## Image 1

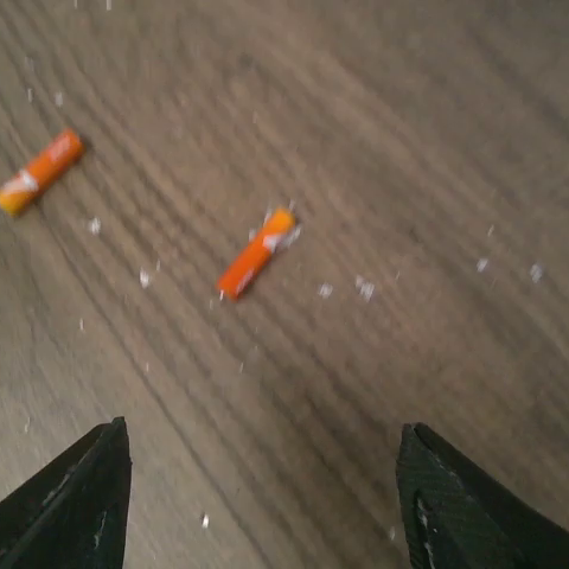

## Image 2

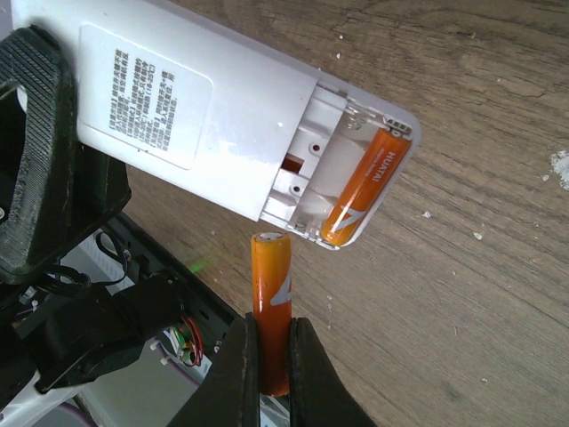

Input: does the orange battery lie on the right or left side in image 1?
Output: Left.
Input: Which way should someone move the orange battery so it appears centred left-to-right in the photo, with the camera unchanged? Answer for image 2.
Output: Left.
